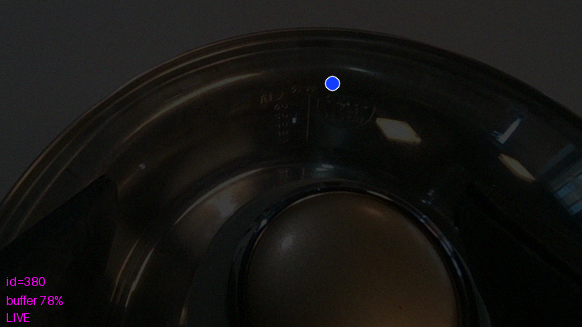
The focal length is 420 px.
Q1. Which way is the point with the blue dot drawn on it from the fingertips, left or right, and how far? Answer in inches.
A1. Right: 1.2 inches.

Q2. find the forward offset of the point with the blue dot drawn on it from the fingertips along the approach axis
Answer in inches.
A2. 3.9 inches.

